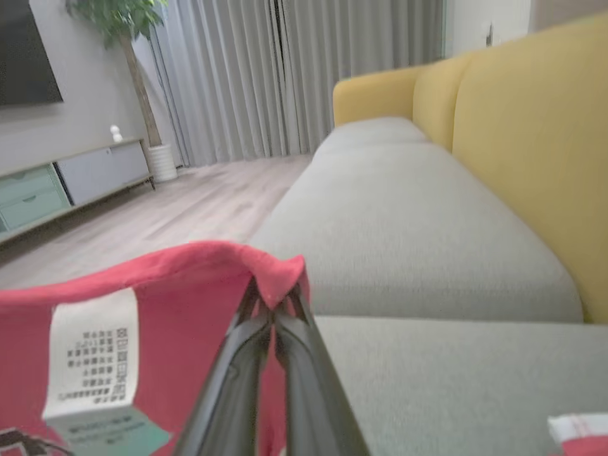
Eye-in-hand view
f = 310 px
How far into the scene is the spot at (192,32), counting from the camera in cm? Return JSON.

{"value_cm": 337}

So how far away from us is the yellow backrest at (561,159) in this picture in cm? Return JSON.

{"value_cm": 57}

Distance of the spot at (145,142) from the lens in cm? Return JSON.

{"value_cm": 324}

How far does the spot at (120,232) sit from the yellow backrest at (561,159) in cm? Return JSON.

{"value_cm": 211}

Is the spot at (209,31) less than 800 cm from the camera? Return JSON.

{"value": true}

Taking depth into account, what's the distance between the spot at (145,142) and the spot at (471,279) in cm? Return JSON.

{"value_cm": 352}

